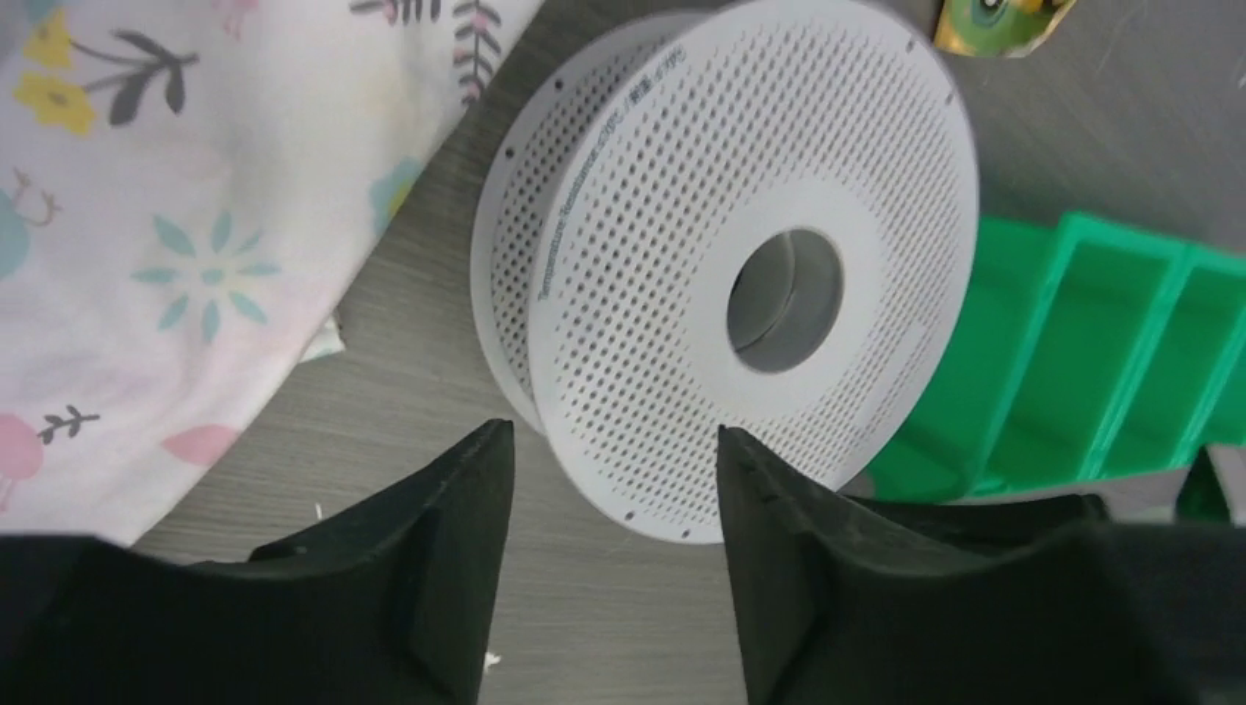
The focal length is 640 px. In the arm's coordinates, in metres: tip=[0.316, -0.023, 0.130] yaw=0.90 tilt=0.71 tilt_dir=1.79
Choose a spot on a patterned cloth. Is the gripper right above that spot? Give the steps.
Patterned cloth: pixel (227, 125)
Spot straight below the gripper: (538, 369)
Offset right in the image ≈ -0.070 m
Offset up in the image ≈ 0.069 m
Image right, in the arm's axes = (cos(yaw), sin(yaw)) = (cos(0.90), sin(0.90)) = (0.622, 0.783)
Image up, in the arm's axes = (-sin(yaw), cos(yaw)) = (-0.783, 0.622)
Move = offset right × image right + offset up × image up = -0.070 × (0.622, 0.783) + 0.069 × (-0.783, 0.622) = (-0.098, -0.012) m
Target = tip + move = (0.316, -0.023) + (-0.098, -0.012) = (0.218, -0.035) m
Distance to move = √((-0.098)² + (-0.012)²) = 0.099 m
Lined up (within 0.02 m)? 0.099 ≥ 0.02, so no
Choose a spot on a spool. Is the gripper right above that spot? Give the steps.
Spool: pixel (763, 143)
Spot straight below the gripper: (538, 369)
Offset right in the image ≈ 0.076 m
Offset up in the image ≈ 0.064 m
Image right, in the arm's axes = (cos(yaw), sin(yaw)) = (cos(0.90), sin(0.90)) = (0.622, 0.783)
Image up, in the arm's axes = (-sin(yaw), cos(yaw)) = (-0.783, 0.622)
Move = offset right × image right + offset up × image up = 0.076 × (0.622, 0.783) + 0.064 × (-0.783, 0.622) = (-0.003, 0.099) m
Target = tip + move = (0.316, -0.023) + (-0.003, 0.099) = (0.313, 0.076) m
Distance to move = √((-0.003)² + 0.099²) = 0.099 m
Lined up (within 0.02 m)? 0.099 ≥ 0.02, so no
